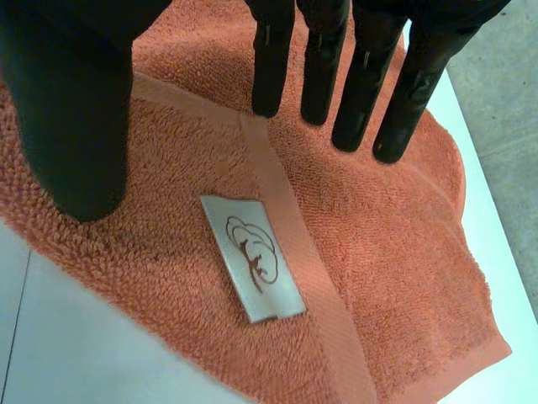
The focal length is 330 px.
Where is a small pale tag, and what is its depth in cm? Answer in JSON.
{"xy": [266, 288], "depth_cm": 14.5}
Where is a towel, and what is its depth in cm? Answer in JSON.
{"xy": [397, 326], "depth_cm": 19.9}
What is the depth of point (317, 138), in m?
0.21
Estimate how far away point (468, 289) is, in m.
0.28
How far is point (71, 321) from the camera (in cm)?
10.0
